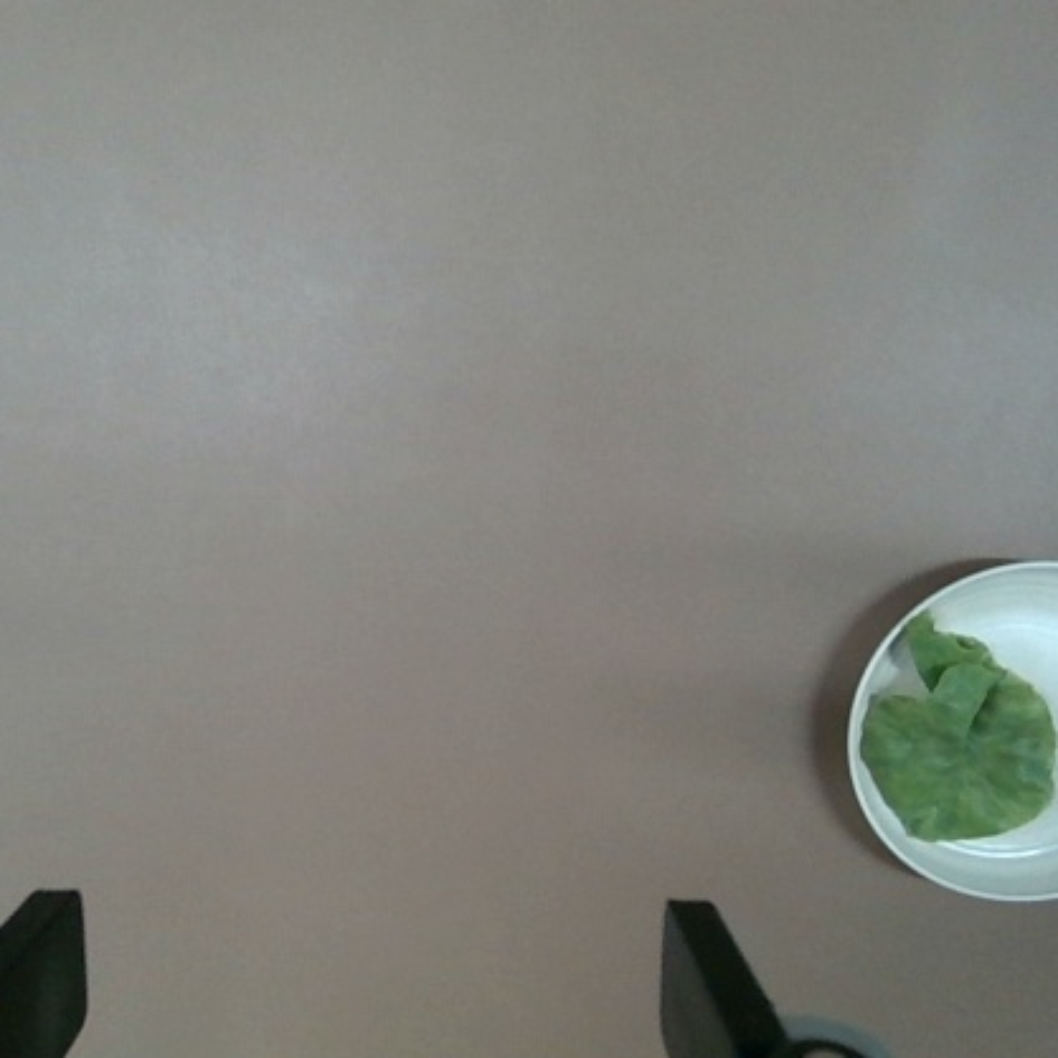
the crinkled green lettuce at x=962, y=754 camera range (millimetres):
556
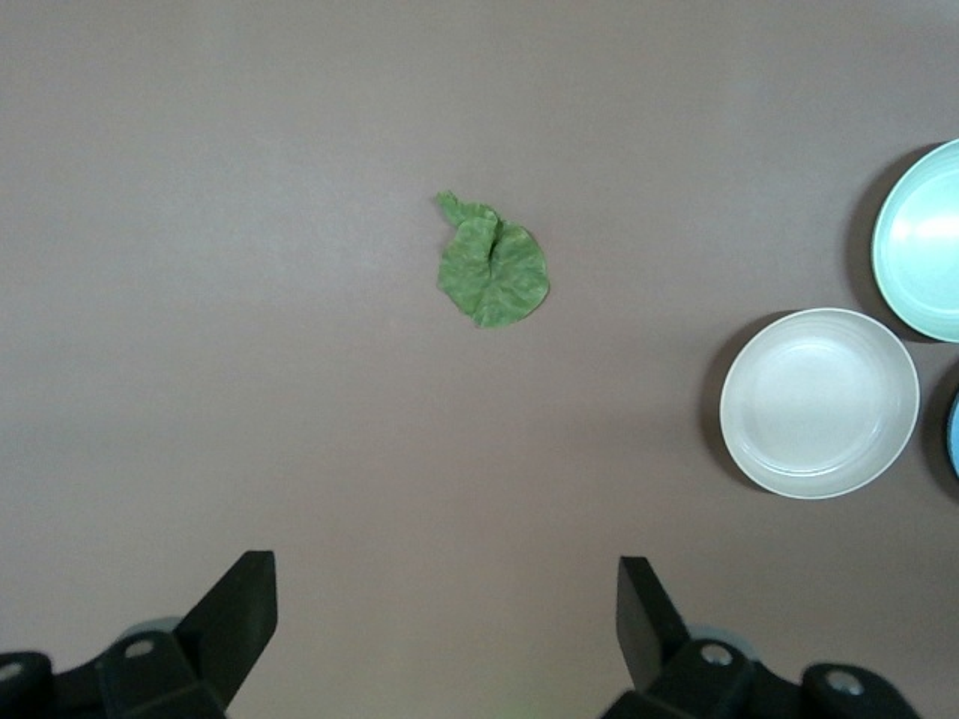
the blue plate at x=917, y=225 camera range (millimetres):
563
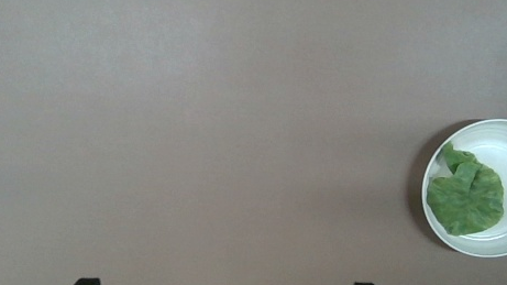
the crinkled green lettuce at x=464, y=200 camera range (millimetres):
597
